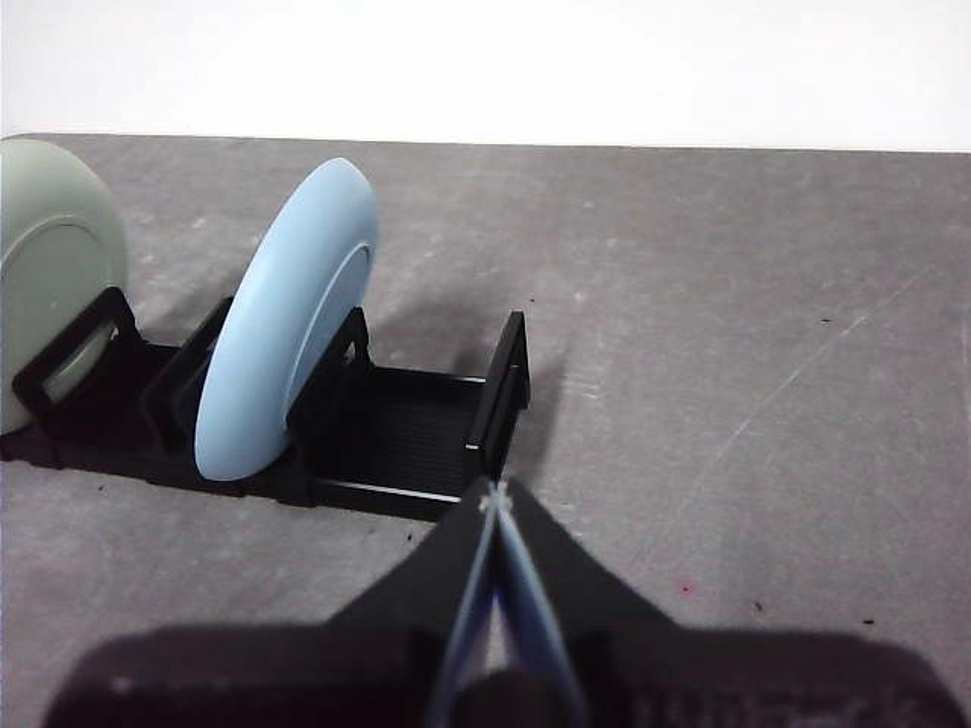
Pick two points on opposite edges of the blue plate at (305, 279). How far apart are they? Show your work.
Physical size ≈ 17.9 cm
Edge pixels: (205, 477), (361, 175)
Size in the image = √((361 - 205)² + (477 - 175)²) = 340 px
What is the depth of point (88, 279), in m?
0.47
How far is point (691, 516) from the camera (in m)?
0.40
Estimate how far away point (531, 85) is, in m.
0.74
